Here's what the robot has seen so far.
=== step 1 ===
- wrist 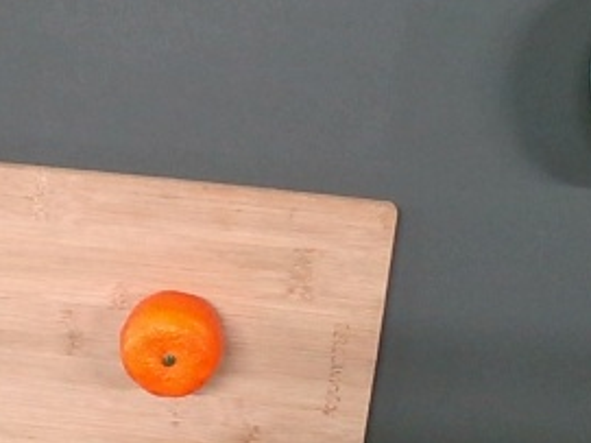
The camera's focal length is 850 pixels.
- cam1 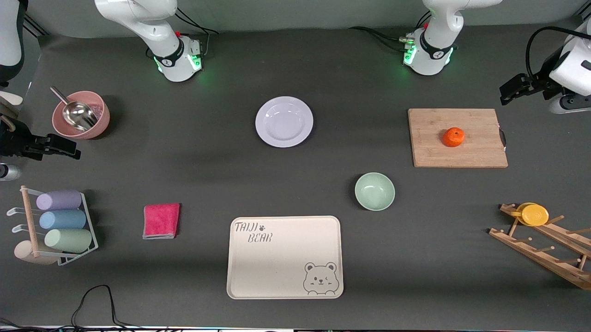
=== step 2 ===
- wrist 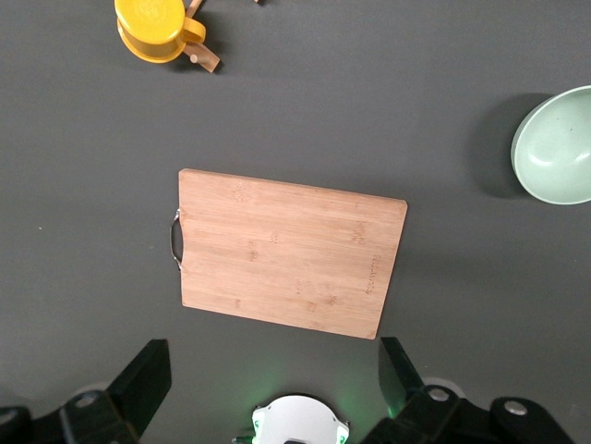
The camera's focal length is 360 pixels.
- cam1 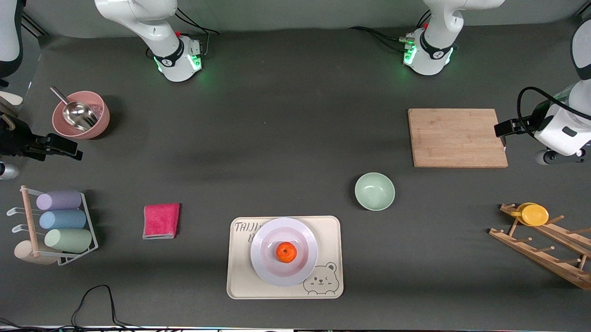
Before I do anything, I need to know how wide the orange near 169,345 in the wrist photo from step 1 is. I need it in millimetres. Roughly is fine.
68
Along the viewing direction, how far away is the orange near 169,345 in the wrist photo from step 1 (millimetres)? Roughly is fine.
537
